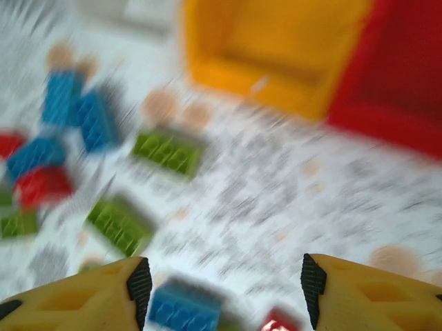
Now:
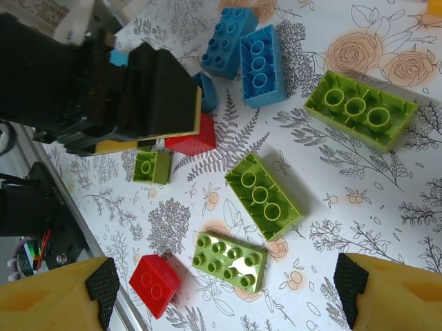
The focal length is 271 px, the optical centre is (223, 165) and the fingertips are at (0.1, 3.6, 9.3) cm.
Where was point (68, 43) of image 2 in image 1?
out of view
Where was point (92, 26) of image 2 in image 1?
out of view
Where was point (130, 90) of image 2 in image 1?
out of view
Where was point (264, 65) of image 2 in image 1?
[96, 122]
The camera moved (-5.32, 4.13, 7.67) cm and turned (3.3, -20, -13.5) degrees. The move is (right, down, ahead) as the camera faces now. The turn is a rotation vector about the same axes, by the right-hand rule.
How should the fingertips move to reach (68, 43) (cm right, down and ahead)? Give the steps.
In image 1: out of view, so can't triangulate
Depth by eye ≈ 16.5 cm
Right of the camera = (x - centre x) × depth / focal length = (68 - 223) × 16.5 / 271 = -9.4 cm
Down from the camera = (y - centre y) × depth / focal length = (43 - 165) × 16.5 / 271 = -7.4 cm
From the fingertips = (right, down, depth) - fingertips = (-9.4, -7.4, 16.5) - (0.1, 3.6, 9.3) = (-9.5, -11.0, 7.2) cm
Between the fingers? no
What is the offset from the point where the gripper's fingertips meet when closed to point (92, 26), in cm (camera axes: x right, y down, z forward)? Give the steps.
In image 1: out of view, so can't triangulate
Depth by eye ≈ 17.3 cm
Right of the camera = (x - centre x) × depth / focal length = (92 - 223) × 17.3 / 271 = -8.4 cm
Down from the camera = (y - centre y) × depth / focal length = (26 - 165) × 17.3 / 271 = -8.9 cm
From the fingertips = (right, down, depth) - fingertips = (-8.4, -8.9, 17.3) - (0.1, 3.6, 9.3) = (-8.5, -12.5, 8.0) cm
Between the fingers? no
